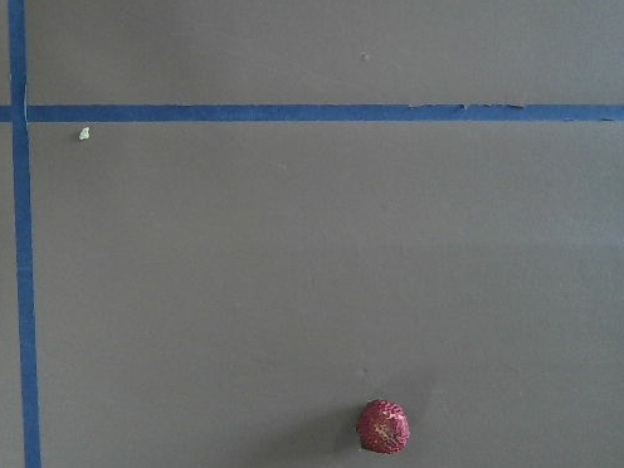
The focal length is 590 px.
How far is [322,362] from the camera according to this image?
36.2 cm

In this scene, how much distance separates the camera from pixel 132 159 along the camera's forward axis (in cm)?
34.8

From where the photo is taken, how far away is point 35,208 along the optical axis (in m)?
0.349

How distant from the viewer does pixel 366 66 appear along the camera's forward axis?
0.348 meters

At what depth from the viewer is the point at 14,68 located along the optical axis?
0.342m

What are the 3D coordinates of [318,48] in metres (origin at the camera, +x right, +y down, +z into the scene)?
(0.004, -0.110, 0.346)

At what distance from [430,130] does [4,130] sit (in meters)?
0.254

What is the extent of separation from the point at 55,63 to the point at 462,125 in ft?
0.801

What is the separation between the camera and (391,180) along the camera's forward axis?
35.4 centimetres

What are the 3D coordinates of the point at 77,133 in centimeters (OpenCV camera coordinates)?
(-13.9, -6.0, 34.6)

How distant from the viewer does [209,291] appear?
0.356 metres

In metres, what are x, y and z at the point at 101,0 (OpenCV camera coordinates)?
(-0.124, -0.137, 0.340)

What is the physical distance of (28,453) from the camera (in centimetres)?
36.1

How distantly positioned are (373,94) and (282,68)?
0.056 metres

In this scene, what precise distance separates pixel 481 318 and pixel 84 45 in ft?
0.948

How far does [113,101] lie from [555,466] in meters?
0.352

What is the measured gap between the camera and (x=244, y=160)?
0.350 metres

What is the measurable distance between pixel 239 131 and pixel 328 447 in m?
0.202
